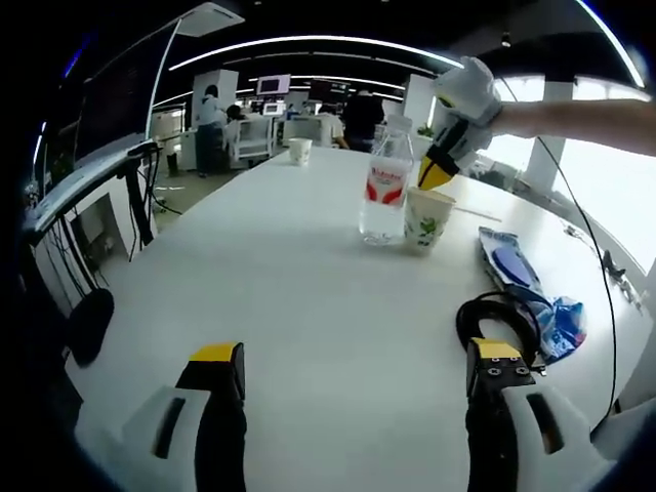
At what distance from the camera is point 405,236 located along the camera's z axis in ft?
0.998

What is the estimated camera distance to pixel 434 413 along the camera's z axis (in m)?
0.122

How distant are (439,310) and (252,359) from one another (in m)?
0.190

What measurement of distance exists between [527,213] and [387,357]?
95.1 centimetres

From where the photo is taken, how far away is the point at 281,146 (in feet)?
8.938

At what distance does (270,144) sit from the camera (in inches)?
94.99

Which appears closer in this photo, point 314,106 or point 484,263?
point 484,263

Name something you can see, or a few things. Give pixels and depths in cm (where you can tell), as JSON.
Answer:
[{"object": "bench", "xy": [287, 298], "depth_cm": 20.4}, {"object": "white paper cup", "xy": [426, 219], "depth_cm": 26.8}, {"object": "black cable coil", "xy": [499, 315]}, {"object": "clear bottle", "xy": [386, 190]}]

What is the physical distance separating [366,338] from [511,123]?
11.78 inches

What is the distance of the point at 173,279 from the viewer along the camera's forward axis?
0.629 ft

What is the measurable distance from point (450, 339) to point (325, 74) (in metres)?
5.791

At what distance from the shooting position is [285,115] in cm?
272.6

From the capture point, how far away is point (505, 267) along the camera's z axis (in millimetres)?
279

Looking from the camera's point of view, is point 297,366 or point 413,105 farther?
point 413,105

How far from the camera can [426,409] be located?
0.126 meters

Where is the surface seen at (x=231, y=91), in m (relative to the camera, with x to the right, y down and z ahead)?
(-2.260, -3.113, 2.882)

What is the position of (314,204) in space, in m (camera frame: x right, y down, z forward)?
(-0.062, -0.088, 0.391)

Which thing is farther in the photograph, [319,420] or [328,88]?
[328,88]
